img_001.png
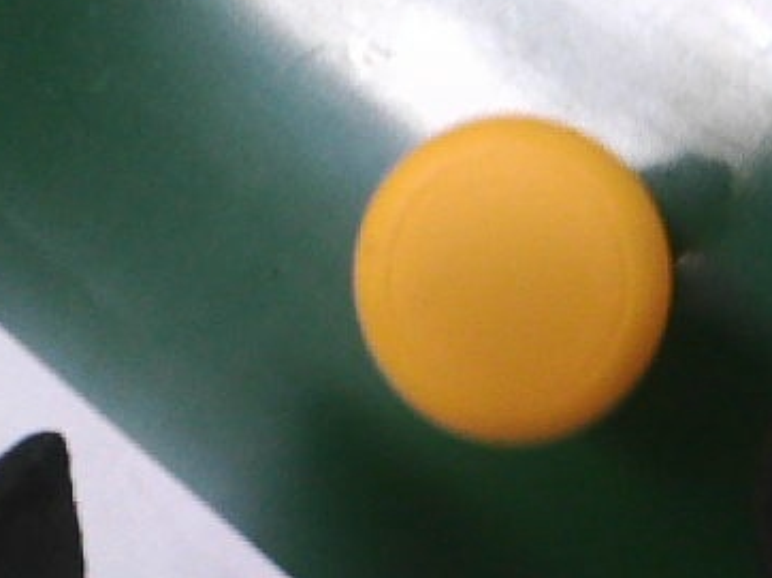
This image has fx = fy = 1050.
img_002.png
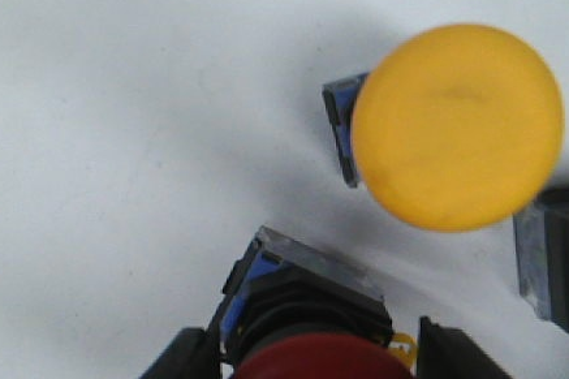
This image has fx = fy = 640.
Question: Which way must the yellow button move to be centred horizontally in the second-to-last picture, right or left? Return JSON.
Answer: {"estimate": "left"}

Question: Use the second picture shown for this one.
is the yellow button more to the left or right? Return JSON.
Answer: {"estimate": "right"}

